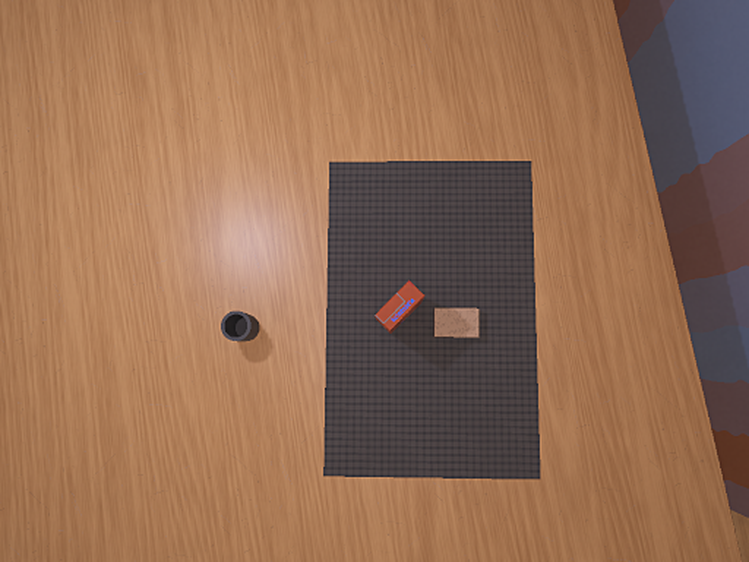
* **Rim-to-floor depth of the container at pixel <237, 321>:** 51 mm
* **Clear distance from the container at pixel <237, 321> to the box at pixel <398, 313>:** 164 mm
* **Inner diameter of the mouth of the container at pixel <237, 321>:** 31 mm
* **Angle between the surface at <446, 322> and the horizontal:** 0 degrees
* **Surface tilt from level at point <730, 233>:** 90 degrees
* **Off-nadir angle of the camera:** 8 degrees
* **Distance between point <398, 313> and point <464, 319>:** 121 mm
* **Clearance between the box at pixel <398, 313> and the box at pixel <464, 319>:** 19 mm
